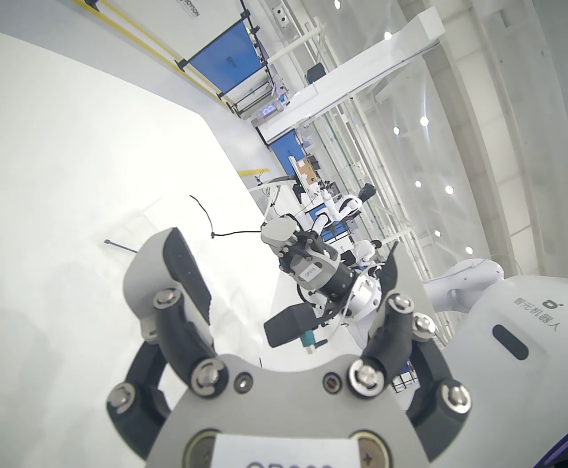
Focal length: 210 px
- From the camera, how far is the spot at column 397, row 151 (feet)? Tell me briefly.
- Its depth is about 17 ft.
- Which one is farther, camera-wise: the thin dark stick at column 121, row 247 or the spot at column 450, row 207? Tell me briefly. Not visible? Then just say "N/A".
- The spot at column 450, row 207 is the more distant one.
